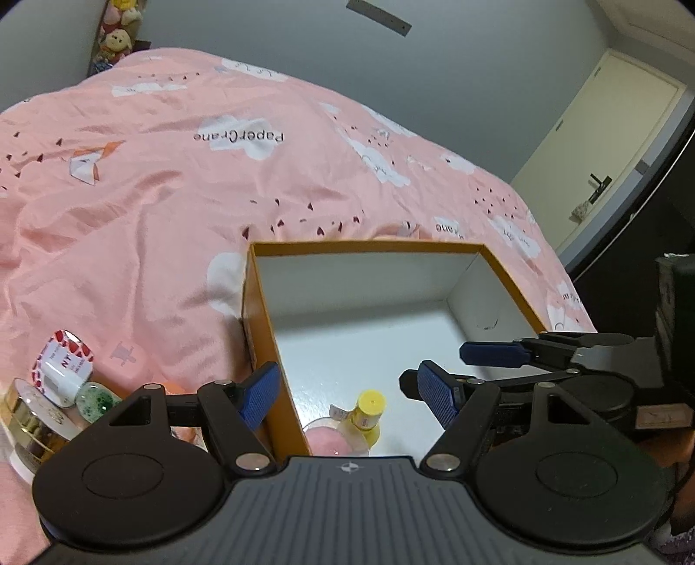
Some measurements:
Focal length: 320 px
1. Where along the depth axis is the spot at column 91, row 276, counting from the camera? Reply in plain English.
About 23.5cm.
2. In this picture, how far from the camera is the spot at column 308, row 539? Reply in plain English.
Roughly 4.1cm.
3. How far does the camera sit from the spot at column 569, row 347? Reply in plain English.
Maybe 17.5cm.
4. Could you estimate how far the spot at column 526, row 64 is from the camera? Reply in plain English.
The depth is 167.8cm.
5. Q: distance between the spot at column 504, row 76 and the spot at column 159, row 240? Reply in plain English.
Approximately 247.3cm.
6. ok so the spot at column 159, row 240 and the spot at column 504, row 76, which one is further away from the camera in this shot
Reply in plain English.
The spot at column 504, row 76 is further away.
